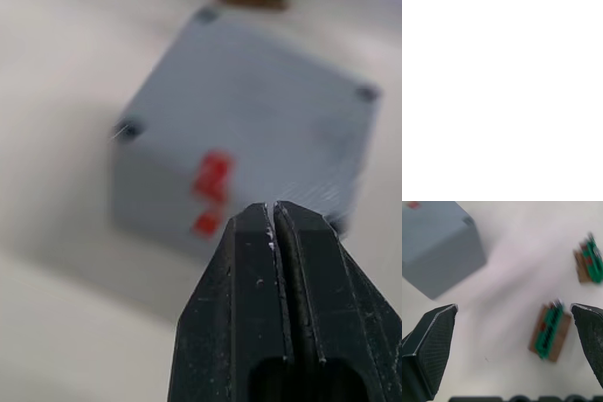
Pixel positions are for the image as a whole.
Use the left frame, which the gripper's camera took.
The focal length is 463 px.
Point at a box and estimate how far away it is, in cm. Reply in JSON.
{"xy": [245, 141], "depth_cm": 14.4}
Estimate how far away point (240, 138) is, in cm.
14.4
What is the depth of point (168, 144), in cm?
13.5
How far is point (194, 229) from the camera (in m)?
0.15
